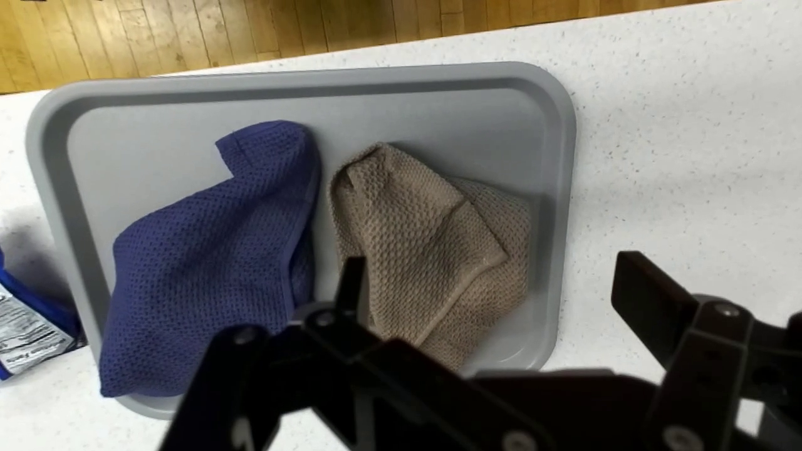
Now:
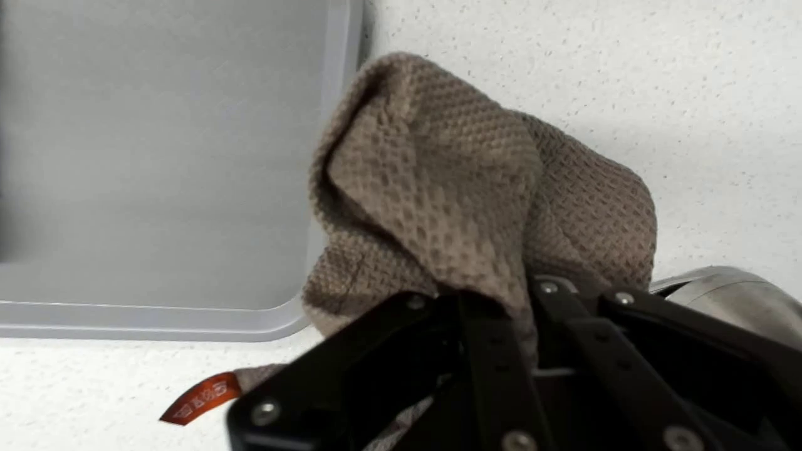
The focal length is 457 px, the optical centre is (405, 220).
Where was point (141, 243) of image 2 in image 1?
hidden
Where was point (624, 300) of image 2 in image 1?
on the gripper
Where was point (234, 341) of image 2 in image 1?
hidden
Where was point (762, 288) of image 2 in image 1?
out of view
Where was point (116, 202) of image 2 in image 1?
hidden
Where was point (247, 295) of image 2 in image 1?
[485, 351]
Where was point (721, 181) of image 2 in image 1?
out of view
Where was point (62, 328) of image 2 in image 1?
hidden
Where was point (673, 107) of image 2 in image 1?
out of view
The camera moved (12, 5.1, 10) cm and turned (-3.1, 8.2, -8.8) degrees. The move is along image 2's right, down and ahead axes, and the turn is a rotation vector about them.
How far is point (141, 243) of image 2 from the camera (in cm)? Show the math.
Match in image 1: hidden, so can't triangulate
Depth by eye: about 33.2 cm
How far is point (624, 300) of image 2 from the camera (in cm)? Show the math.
Match in image 1: it moves with the camera, so can't triangulate
Depth by eye: about 11.7 cm
